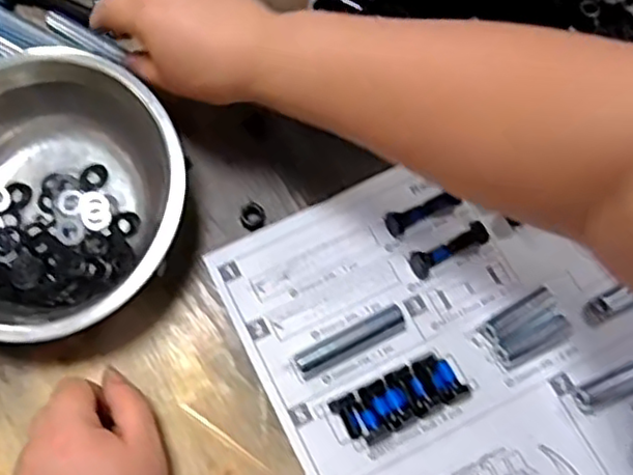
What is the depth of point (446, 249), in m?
0.44
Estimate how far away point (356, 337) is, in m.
0.43
